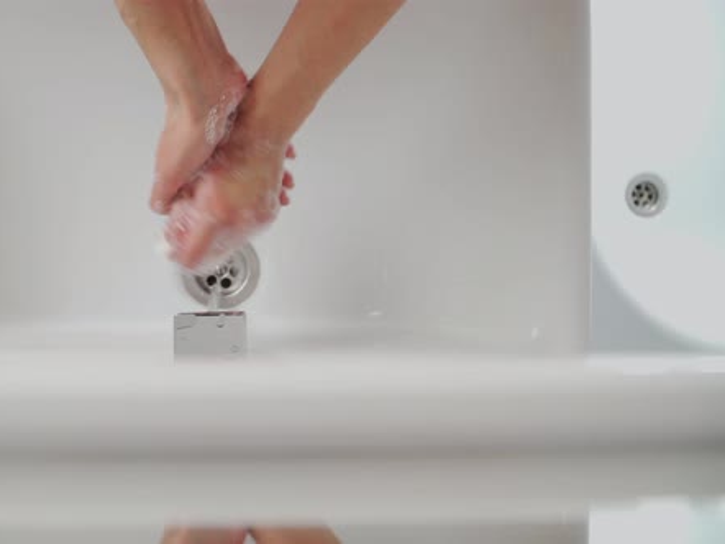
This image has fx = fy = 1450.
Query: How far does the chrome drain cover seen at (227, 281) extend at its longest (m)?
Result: 0.06 m.
